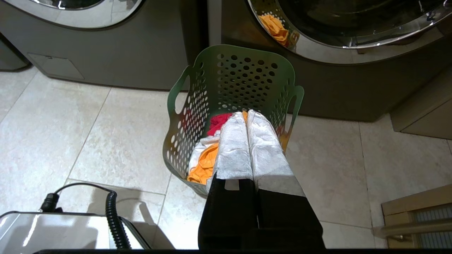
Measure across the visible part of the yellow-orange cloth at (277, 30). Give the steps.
Real span ~ 8.9 cm
Endpoints: (264, 15), (287, 40)
Apparent span = sqrt((287 - 264)**2 + (40 - 15)**2) = 34 px
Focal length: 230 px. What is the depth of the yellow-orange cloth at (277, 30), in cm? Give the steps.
Distance from the camera = focal length * real span / apparent span = 230 * 8.9 / 34 = 60.2 cm
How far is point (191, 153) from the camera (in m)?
0.715
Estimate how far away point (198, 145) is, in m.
0.729
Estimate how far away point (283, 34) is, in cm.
58.2
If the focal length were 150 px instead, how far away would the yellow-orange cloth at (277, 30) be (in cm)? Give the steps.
Distance from the camera = focal length * real span / apparent span = 150 * 8.9 / 34 = 39.3 cm
